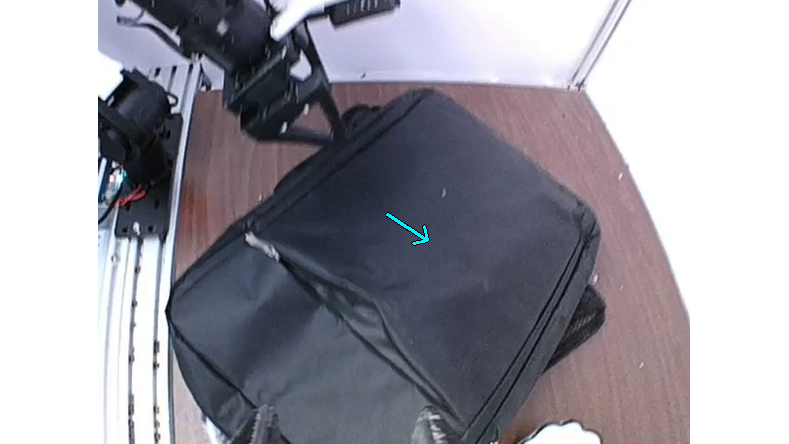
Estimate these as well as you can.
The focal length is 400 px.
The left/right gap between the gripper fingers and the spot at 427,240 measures 2.9 inches right.
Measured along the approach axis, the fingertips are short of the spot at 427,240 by 9.2 inches.
